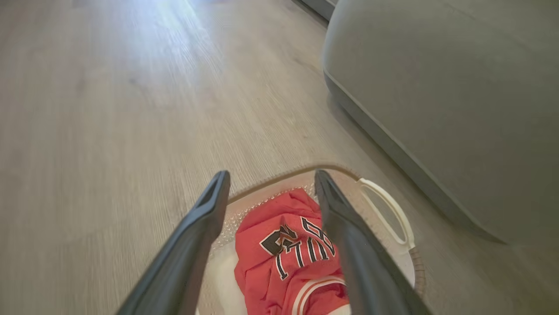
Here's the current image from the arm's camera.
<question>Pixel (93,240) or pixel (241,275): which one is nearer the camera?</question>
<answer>Pixel (241,275)</answer>
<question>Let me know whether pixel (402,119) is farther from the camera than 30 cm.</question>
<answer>Yes</answer>
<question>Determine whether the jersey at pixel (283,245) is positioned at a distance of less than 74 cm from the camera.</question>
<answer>Yes</answer>
